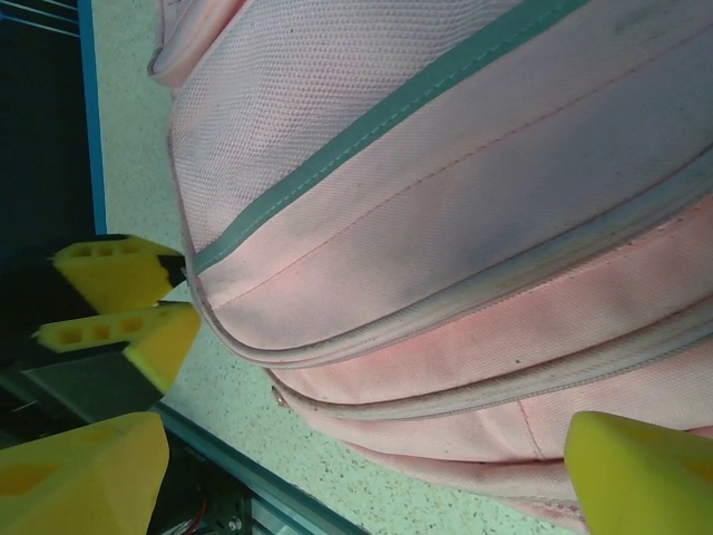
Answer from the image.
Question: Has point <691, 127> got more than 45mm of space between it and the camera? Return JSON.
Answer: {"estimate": true}

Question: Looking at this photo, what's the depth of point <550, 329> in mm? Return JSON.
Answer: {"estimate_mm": 117}

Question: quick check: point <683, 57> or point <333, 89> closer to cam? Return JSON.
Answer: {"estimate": "point <683, 57>"}

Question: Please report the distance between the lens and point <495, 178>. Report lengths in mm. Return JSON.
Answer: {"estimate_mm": 118}

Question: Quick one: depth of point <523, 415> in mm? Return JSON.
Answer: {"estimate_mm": 140}

